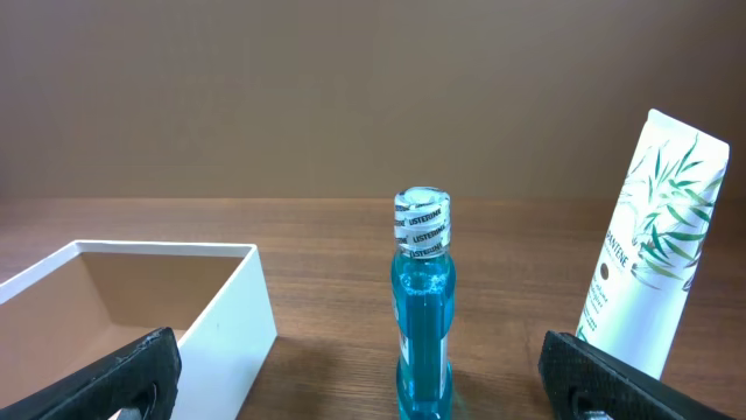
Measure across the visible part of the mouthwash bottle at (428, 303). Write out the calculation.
Real size ≈ 3.4 cm
Edge pixels: (393, 303), (455, 303)
Size in the image = 455 - 393 = 62 px
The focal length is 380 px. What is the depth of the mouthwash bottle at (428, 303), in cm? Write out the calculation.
Depth = focal length · real size / size in the image = 380 · 3.4 / 62 = 20.8 cm
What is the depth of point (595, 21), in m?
0.477
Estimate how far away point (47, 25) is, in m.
0.588
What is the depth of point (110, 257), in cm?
34.3
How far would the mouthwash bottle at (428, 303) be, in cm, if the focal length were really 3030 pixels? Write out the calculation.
Depth = focal length · real size / size in the image = 3030 · 3.4 / 62 = 166.2 cm
